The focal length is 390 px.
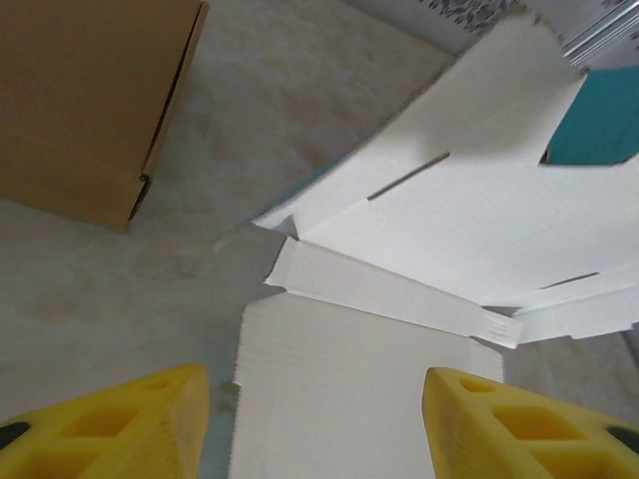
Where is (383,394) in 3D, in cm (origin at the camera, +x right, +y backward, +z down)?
(4.1, -22.3, 8.7)

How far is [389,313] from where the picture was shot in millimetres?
240

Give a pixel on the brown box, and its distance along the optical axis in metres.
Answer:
(91,100), 0.189 metres

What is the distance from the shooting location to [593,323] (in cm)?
27.7

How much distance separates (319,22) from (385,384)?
393mm

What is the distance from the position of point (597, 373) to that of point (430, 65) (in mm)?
459

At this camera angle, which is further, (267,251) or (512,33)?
(267,251)

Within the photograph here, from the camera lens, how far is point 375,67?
0.466 m

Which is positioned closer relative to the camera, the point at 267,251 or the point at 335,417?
the point at 335,417

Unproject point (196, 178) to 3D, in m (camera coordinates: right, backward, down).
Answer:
(-0.079, -0.266, -0.044)

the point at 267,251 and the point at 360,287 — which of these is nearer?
the point at 360,287

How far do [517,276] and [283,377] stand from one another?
16.4cm

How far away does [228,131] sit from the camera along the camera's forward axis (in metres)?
0.299

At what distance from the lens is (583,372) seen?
45.6 centimetres

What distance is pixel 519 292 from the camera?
0.895 ft

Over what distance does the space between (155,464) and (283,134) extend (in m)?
0.295

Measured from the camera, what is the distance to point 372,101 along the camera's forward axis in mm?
433

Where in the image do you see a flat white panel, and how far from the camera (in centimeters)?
(349, 379), 20.8 centimeters

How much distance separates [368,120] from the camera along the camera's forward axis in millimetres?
413
